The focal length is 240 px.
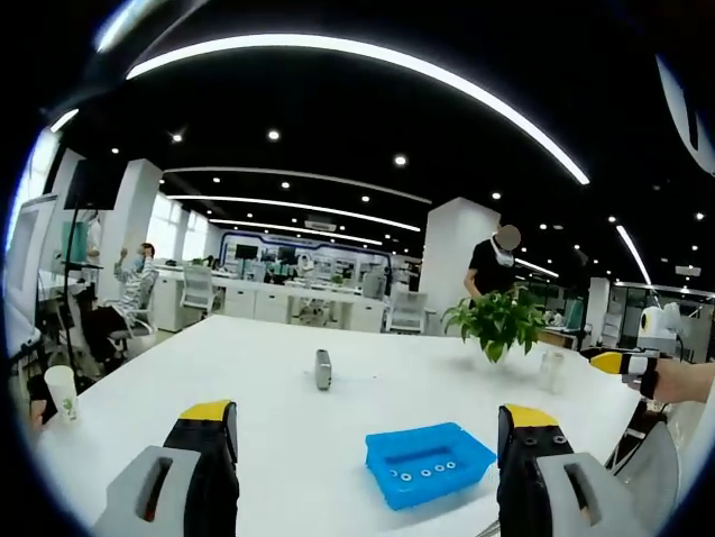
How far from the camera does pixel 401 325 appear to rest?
9.345 ft

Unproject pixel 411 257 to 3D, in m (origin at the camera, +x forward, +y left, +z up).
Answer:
(5.257, -1.210, 0.248)

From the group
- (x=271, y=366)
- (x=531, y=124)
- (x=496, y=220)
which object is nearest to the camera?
(x=271, y=366)

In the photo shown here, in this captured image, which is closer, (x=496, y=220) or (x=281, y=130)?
(x=281, y=130)

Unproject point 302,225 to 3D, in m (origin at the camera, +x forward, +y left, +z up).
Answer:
(5.280, 1.256, 0.998)

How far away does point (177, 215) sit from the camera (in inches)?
174.08

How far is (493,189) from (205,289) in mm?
3957

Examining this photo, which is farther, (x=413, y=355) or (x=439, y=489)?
(x=413, y=355)

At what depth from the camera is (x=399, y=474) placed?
24.0cm

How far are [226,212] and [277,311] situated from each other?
4140mm

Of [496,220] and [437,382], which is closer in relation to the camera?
[437,382]

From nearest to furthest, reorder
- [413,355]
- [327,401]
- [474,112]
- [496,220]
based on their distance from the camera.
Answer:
[327,401] < [413,355] < [474,112] < [496,220]

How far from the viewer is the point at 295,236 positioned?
5.358 meters

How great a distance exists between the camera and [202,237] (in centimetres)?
518.5

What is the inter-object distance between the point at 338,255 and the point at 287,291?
272.5 centimetres

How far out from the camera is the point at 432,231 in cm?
372.6

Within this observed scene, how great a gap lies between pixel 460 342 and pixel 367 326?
168.4 centimetres

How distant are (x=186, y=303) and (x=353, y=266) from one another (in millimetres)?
3586

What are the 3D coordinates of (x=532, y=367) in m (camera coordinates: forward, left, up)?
(0.769, -0.772, -0.421)

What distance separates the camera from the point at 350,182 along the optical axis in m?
3.692

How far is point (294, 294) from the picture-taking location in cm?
263.5

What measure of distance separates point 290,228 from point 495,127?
4.533m

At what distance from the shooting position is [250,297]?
2.459m
